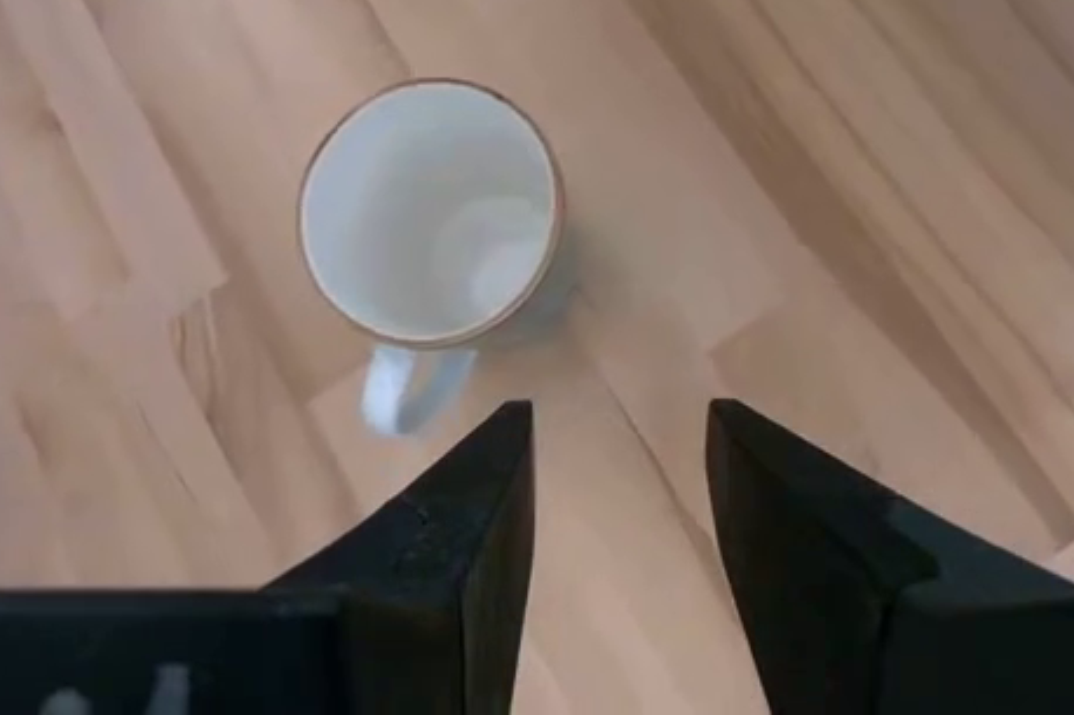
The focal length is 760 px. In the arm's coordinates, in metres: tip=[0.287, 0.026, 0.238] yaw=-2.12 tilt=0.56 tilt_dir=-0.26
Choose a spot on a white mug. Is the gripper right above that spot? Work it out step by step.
White mug: at (434, 179)
Spot straight below the gripper: (678, 429)
Error right in the image: about -0.094 m
Error up in the image: about 0.100 m
Image right, in the arm's axes = (cos(yaw), sin(yaw)) = (cos(-2.12), sin(-2.12)) = (-0.522, -0.853)
Image up, in the arm's axes = (-sin(yaw), cos(yaw)) = (0.853, -0.522)
Move = error right * image right + error up * image up = -0.094 * (-0.522, -0.853) + 0.100 * (0.853, -0.522) = (0.134, 0.028) m
New position = tip + move = (0.287, 0.026) + (0.134, 0.028) = (0.421, 0.054) m
Length of the move = sqrt(0.134^2 + 0.028^2) = 0.137 m
Lined up (within 0.02 m)? 0.137 >= 0.02, so no
